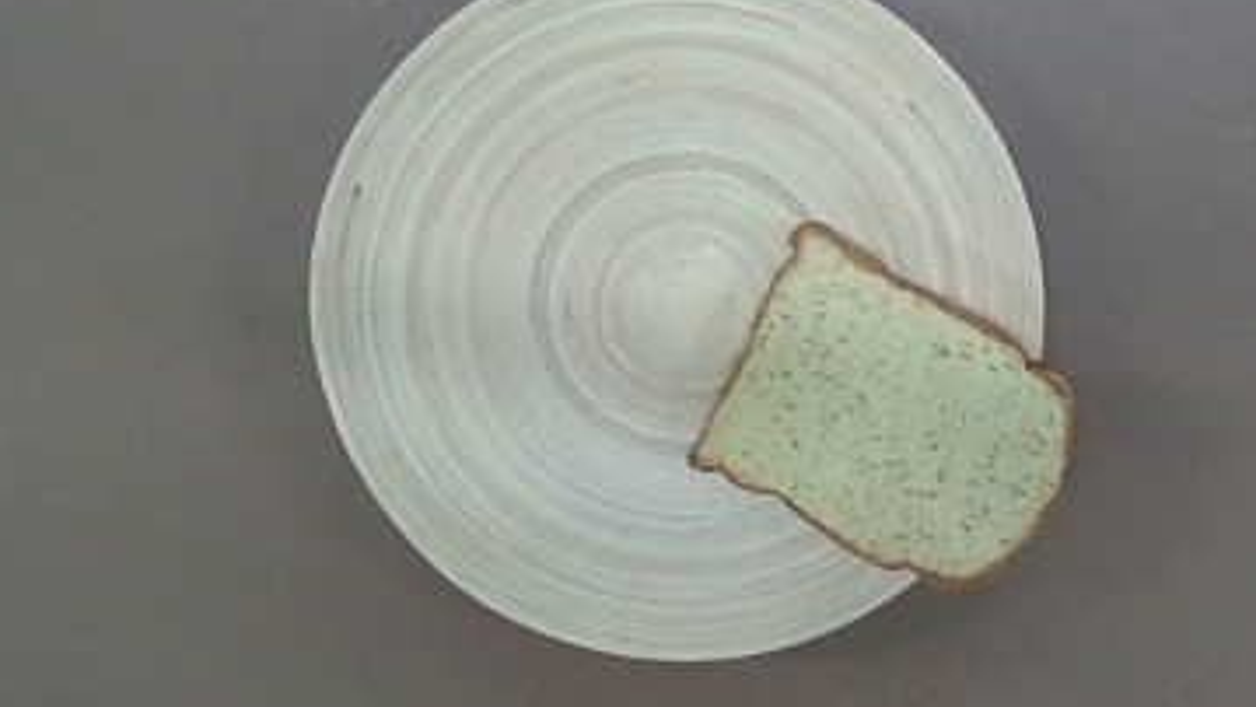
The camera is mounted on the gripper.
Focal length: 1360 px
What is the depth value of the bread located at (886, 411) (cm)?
55.3 cm

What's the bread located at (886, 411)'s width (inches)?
5.5 in

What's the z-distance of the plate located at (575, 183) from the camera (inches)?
22.4 in

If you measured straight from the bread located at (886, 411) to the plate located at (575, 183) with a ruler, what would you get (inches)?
6.3 in

